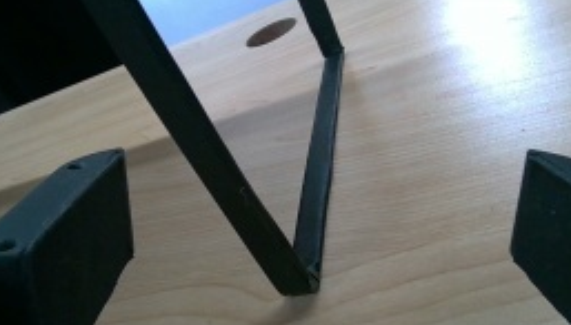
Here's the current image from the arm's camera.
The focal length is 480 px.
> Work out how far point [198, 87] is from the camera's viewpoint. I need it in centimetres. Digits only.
39.7
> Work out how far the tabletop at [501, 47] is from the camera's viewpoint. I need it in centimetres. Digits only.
24.9
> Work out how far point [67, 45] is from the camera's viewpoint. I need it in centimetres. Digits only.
153.2
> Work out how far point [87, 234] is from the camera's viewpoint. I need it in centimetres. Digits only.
7.8
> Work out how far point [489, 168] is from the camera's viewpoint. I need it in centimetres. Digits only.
18.5
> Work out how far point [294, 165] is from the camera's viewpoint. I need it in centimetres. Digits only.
24.5
